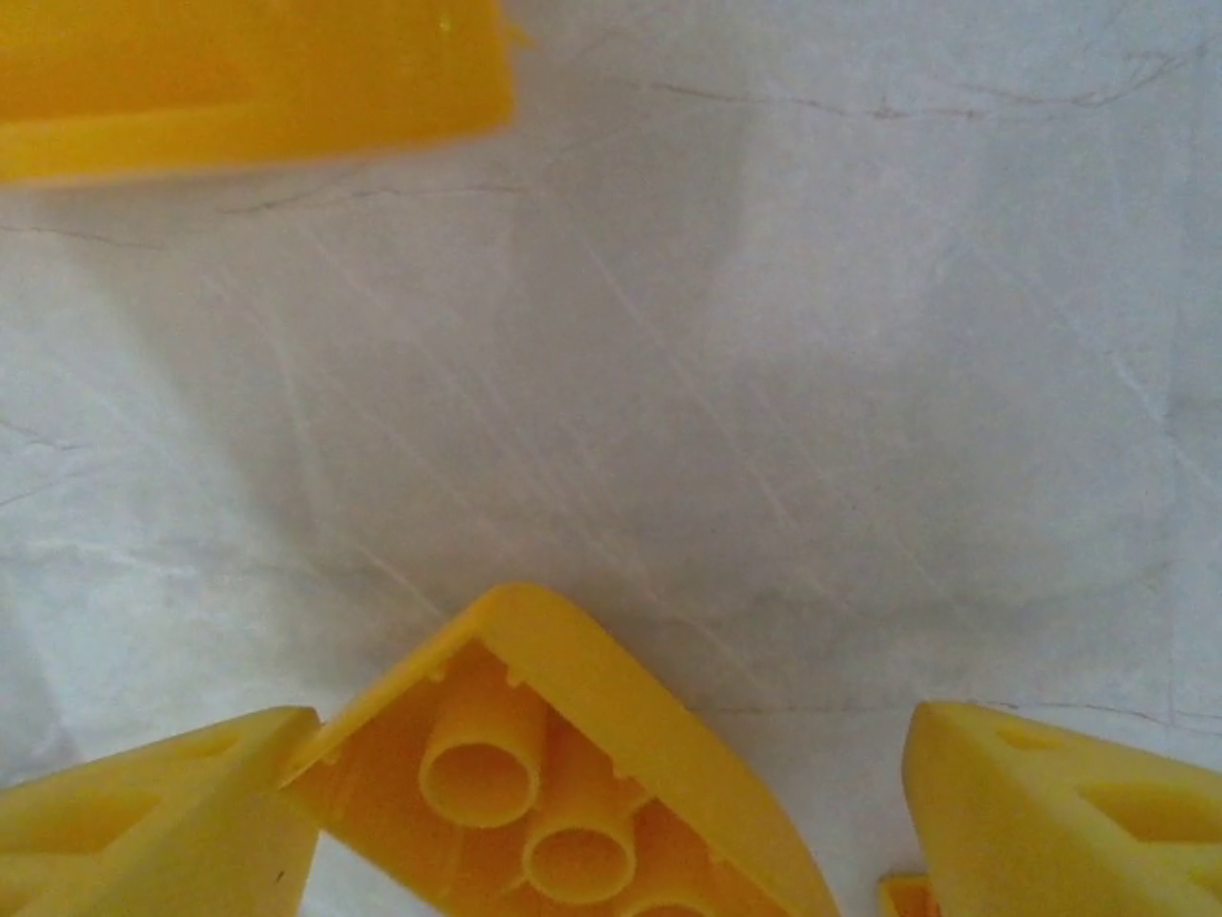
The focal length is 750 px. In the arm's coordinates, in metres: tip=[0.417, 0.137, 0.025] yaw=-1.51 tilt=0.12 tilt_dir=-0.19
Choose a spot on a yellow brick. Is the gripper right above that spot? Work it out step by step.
Yellow brick: pixel (554, 765)
Where the gripper would land: (614, 744)
Offset right in the image ~ -0.007 m
Offset up in the image ~ 0.005 m (as if seen from straight overhead; perspective puts the point's pixel below the landing spot)
Image right, in the arm's axes = (cos(yaw), sin(yaw)) = (cos(-1.51), sin(-1.51)) = (0.061, -0.998)
Image up, in the arm's axes = (-sin(yaw), cos(yaw)) = (0.998, 0.061)
Move = offset right * image right + offset up * image up = -0.007 * (0.061, -0.998) + 0.005 * (0.998, 0.061) = (0.005, 0.007) m
Target = tip + move = (0.417, 0.137) + (0.005, 0.007) = (0.422, 0.144) m
Length of the move = sqrt(0.005**2 + 0.007**2) = 0.009 m
Lined up (within 0.02 m)? 0.009 < 0.02, so yes
